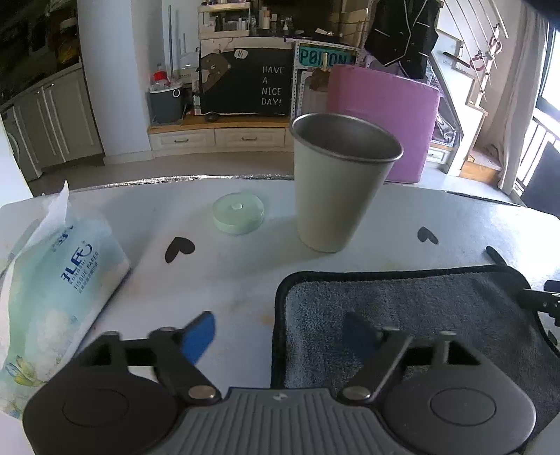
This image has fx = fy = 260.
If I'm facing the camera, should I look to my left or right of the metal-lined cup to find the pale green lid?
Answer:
right
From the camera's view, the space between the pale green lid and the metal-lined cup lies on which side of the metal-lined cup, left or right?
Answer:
left
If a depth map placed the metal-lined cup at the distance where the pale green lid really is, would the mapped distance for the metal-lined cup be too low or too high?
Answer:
too high
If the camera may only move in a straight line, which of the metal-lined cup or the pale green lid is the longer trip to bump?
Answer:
the pale green lid
